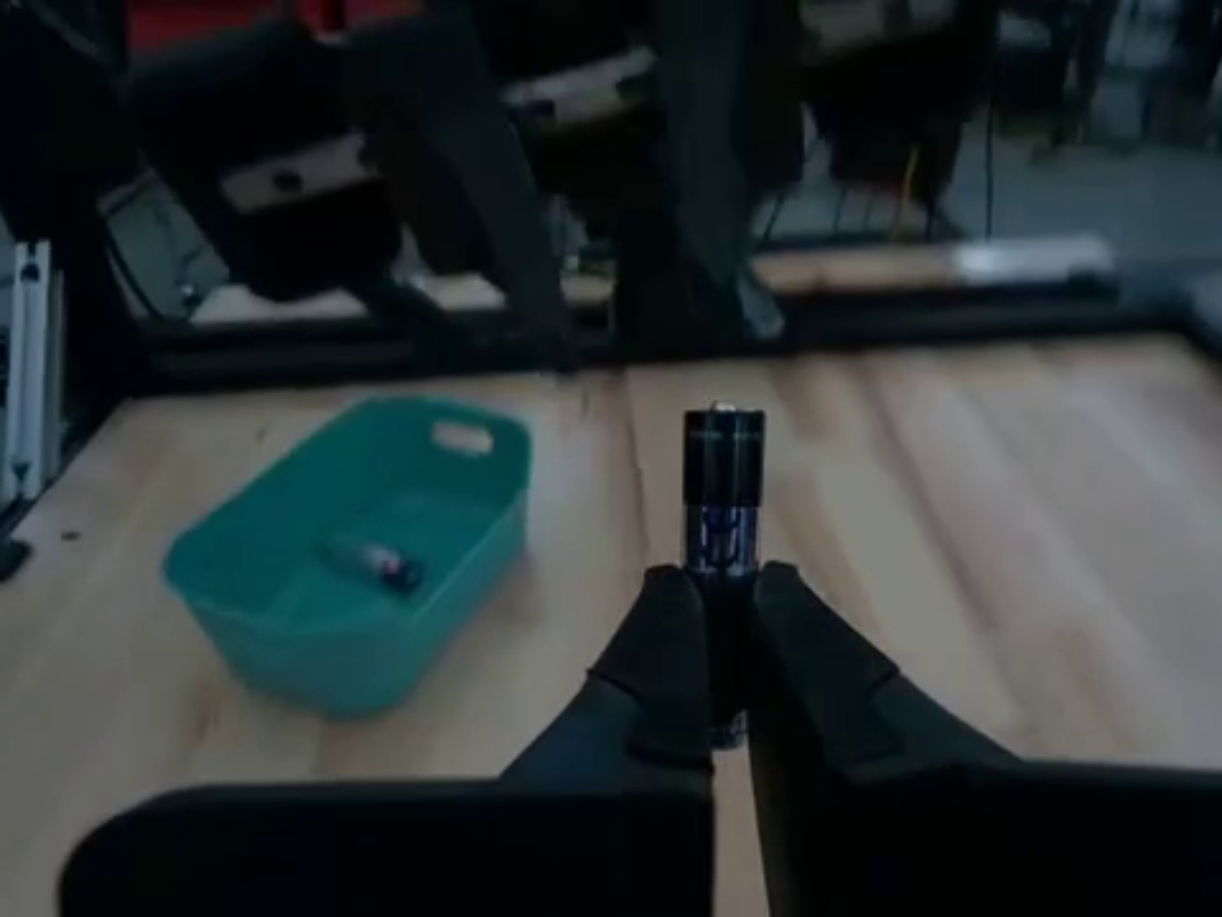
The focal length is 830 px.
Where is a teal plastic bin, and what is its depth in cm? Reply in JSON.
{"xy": [403, 482], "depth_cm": 43.4}
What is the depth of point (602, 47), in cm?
17.6
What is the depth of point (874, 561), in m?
0.40
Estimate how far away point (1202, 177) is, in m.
3.50
